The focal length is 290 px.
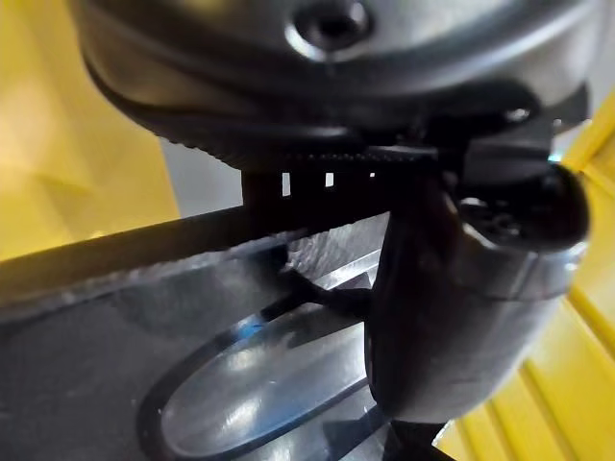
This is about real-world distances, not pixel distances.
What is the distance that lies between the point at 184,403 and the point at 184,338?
37mm

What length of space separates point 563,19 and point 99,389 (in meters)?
0.129

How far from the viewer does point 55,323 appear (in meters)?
0.069

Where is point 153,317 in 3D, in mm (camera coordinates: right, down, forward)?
(-46, 19, 78)

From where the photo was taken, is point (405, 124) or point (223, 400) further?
point (223, 400)

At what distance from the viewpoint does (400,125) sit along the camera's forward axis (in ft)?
0.179

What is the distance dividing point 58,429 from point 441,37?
0.473 feet

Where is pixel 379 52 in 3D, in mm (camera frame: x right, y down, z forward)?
(9, -31, 46)

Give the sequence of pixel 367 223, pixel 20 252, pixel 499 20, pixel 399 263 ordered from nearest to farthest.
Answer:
pixel 499 20, pixel 399 263, pixel 367 223, pixel 20 252

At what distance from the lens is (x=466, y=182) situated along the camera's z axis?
0.058 m

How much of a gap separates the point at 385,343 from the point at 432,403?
2.0cm

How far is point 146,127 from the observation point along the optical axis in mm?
59

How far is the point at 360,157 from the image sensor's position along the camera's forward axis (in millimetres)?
62

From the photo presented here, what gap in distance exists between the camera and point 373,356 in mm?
84

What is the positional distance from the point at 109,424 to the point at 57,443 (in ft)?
0.075

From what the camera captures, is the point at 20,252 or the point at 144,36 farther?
the point at 20,252

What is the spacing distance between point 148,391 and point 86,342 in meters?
0.025

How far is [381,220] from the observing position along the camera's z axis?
92 mm

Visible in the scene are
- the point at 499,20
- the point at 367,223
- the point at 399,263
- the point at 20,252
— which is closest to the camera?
the point at 499,20

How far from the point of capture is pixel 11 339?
0.214ft

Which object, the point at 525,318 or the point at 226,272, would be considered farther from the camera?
the point at 226,272

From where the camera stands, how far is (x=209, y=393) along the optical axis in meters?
0.114

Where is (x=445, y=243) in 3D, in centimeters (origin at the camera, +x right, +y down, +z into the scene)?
(2.3, -0.1, 5.3)
